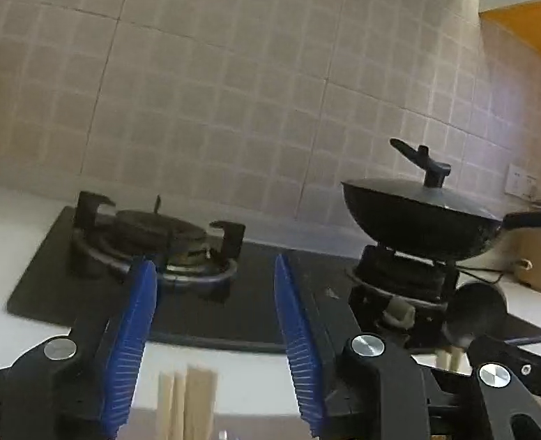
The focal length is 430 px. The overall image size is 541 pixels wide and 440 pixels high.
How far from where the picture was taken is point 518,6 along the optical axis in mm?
866

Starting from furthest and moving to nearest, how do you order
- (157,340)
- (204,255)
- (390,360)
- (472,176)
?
(472,176) > (204,255) > (157,340) > (390,360)

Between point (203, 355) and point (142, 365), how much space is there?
0.059 meters

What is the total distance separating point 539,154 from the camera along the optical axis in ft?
3.875

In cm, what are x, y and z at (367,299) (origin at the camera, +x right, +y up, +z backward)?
(13.9, -11.5, -59.4)

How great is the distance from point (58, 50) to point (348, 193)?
1.897 feet

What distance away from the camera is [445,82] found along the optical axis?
3.239 feet

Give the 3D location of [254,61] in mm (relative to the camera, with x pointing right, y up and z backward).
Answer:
(-29, 312, -810)

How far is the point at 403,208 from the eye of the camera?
59.5cm

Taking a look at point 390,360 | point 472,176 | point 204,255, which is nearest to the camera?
point 390,360

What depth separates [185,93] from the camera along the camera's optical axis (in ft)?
2.553

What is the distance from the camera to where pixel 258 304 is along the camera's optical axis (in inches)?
18.72

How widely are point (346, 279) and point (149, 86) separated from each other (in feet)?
1.622

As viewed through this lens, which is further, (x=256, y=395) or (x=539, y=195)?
(x=539, y=195)

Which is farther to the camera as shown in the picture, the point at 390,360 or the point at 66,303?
the point at 66,303

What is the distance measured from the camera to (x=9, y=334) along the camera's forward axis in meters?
0.259

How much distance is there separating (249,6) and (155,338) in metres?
0.691

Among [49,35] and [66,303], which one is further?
[49,35]

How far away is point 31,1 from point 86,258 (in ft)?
1.765

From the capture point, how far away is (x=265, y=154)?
860mm

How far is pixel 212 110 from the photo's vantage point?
804 millimetres

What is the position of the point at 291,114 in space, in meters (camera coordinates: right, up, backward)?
(0.046, 0.215, -0.861)

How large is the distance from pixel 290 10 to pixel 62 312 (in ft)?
2.437
